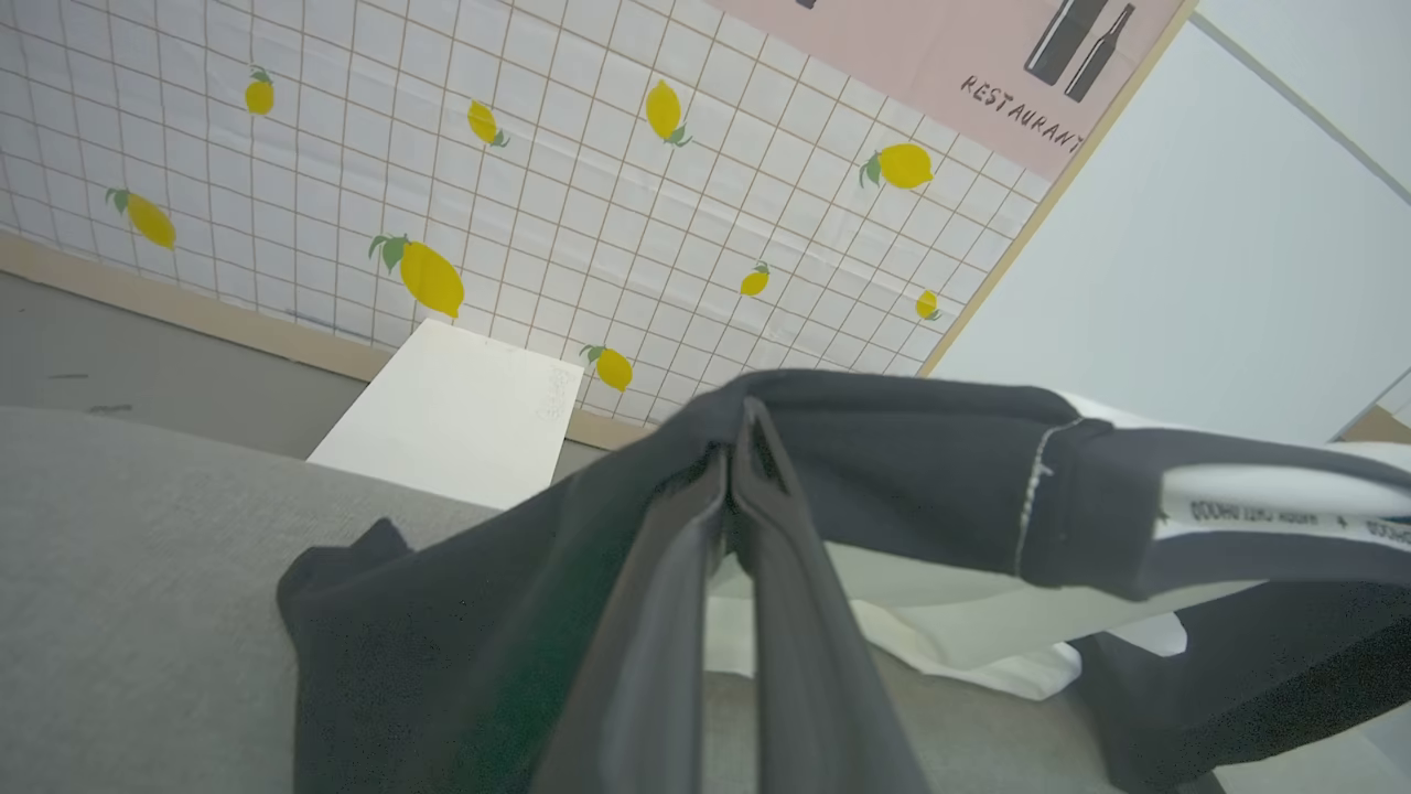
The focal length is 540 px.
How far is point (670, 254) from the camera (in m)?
0.678
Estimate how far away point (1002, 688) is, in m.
0.305
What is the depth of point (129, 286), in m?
0.676
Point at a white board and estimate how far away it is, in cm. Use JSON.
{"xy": [451, 407], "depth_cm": 61.8}
